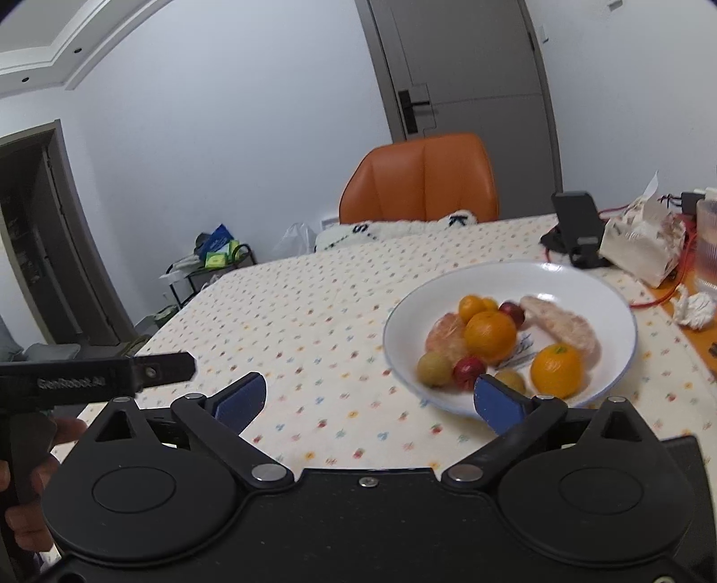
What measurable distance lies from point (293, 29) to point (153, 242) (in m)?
1.768

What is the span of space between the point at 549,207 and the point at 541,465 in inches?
75.43

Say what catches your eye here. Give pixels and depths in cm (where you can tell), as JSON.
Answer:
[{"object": "white plate", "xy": [583, 278], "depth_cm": 26.3}, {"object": "ribbed cup", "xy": [707, 242]}]

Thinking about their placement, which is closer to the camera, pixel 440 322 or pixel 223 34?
pixel 440 322

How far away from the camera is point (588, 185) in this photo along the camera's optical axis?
3.968ft

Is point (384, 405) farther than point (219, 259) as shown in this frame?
No

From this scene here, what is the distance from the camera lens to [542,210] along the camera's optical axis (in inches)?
64.53

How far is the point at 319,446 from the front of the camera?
0.225 meters

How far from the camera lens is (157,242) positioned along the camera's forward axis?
6.925ft

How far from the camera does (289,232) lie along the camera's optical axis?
1.700m

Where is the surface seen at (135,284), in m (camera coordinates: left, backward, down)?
(1.979, -2.343, -0.108)

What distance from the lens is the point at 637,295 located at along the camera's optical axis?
0.266 metres

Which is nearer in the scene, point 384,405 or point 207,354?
point 384,405

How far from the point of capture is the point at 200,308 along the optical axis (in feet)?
1.758

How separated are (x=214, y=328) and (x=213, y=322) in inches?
1.04

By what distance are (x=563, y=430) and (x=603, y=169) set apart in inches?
55.78

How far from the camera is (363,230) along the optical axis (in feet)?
2.871

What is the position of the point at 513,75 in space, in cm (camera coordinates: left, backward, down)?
(-73.7, -131.2, -112.9)
